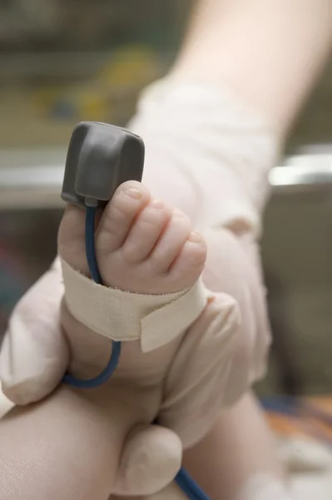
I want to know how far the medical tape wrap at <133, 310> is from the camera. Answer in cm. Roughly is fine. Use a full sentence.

The z-distance from the camera to the medical tape wrap at <133, 310> is 24 centimetres.

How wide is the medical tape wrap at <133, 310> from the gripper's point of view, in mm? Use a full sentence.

The real-world width of the medical tape wrap at <133, 310> is close to 13 millimetres.

